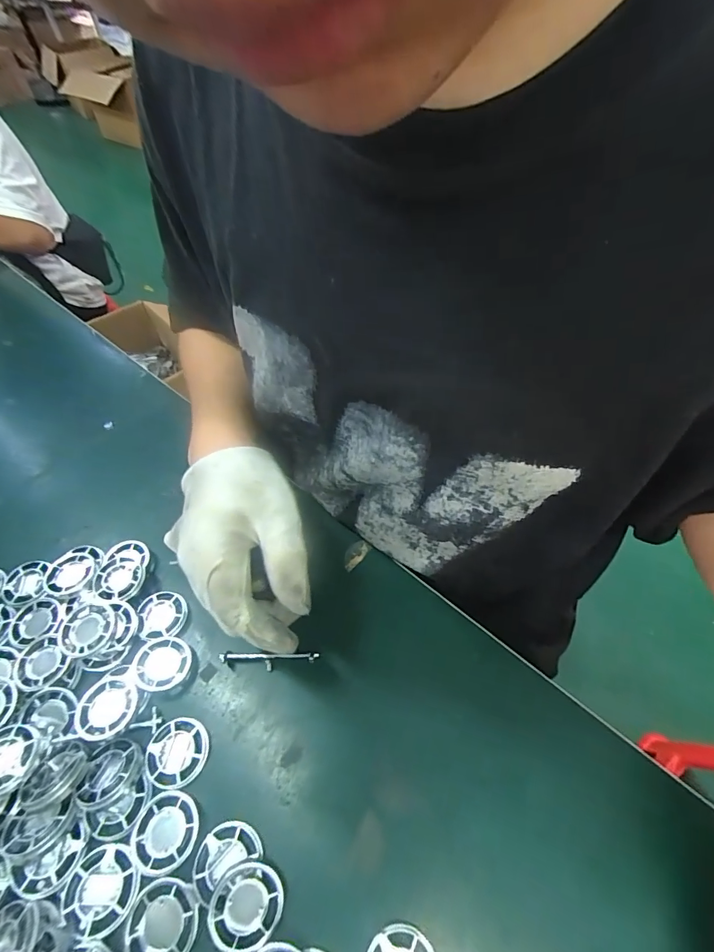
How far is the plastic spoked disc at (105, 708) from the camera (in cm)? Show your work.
Edge pixels: (107, 674), (106, 740)
Real size ≈ 4.5 cm
Size in the image = √((107 − 106)² + (740 − 674)²) = 66 px
Focal length ≈ 420 px
Depth = focal length × real size / size in the image = 420 × 4.5 / 66 = 28.6 cm
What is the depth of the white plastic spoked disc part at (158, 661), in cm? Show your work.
Edge pixels: (131, 665), (192, 665)
Real size ≈ 4.4 cm
Size in the image = 192 − 131 = 61 px
Depth = focal length × real size / size in the image = 420 × 4.4 / 61 = 30.3 cm
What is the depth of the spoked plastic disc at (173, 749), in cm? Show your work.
Edge pixels: (178, 718), (178, 789)
Real size ≈ 4.7 cm
Size in the image = 789 − 718 = 71 px
Depth = focal length × real size / size in the image = 420 × 4.7 / 71 = 27.8 cm
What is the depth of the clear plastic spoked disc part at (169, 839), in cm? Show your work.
Edge pixels: (164, 792), (164, 876)
Real size ≈ 5.0 cm
Size in the image = 876 − 792 = 84 px
Depth = focal length × real size / size in the image = 420 × 5.0 / 84 = 25.0 cm
